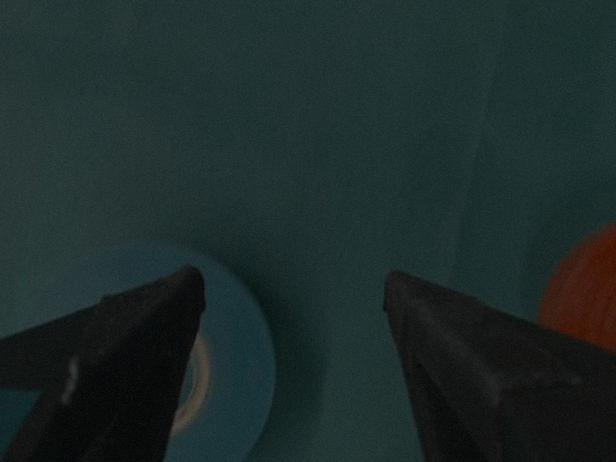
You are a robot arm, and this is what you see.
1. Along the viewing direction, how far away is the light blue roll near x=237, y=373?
22.4 cm
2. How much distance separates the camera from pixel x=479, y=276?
23.2 cm
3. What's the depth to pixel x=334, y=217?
23.5 cm
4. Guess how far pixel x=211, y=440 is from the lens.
22.2 cm
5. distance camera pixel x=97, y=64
24.2 cm
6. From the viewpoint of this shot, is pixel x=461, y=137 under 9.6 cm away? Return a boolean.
False
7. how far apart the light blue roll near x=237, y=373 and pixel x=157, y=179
6.2 cm
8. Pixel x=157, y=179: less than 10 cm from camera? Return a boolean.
False
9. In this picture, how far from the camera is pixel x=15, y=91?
24.1 cm
